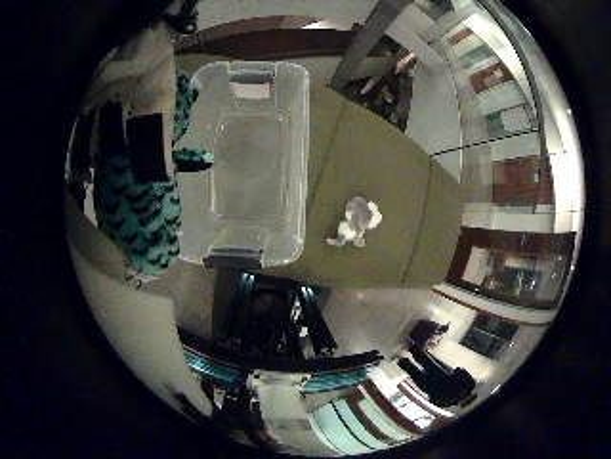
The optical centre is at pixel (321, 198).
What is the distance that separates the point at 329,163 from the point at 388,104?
461.9 cm

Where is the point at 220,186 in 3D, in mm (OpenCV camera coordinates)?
(-319, -31, 385)

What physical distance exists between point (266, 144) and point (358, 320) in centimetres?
157.0

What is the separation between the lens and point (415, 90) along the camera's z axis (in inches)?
134.16

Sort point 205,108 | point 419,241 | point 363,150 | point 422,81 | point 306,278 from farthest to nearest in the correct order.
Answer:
point 422,81 > point 419,241 > point 363,150 > point 306,278 > point 205,108

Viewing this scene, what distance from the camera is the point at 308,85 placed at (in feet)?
0.93

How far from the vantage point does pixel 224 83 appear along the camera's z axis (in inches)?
10.54

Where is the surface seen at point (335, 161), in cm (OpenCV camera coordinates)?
(4.2, -12.5, 50.5)

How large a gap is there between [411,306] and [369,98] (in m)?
4.73

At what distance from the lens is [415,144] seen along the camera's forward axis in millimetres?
640

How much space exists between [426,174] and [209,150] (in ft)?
3.12

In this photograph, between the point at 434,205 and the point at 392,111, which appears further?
the point at 392,111

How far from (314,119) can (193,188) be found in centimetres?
44.6

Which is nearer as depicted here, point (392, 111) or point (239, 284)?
point (239, 284)

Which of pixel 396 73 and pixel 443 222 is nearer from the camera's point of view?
pixel 443 222

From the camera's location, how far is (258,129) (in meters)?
0.42

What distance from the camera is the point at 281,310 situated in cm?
52.7

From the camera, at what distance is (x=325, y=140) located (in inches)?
19.52

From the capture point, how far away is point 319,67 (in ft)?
10.23

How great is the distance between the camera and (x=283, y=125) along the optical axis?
44.4 centimetres

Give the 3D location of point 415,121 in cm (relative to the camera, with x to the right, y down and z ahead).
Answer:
(243.5, -198.2, 310.4)

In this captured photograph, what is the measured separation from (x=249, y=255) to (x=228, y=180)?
258mm

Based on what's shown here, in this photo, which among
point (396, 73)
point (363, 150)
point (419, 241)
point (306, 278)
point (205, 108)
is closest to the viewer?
point (205, 108)
